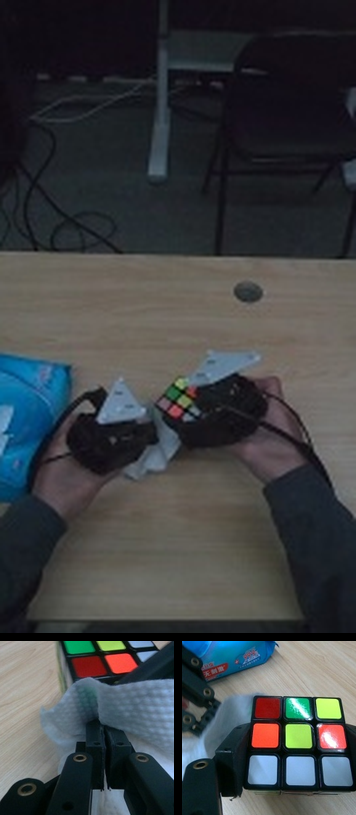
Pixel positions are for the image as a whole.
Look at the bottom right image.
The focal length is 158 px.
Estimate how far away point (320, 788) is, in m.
0.07
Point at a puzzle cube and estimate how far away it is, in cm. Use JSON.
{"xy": [299, 742], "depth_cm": 7.6}
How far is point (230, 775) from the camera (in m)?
0.06
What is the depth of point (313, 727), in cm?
8.2
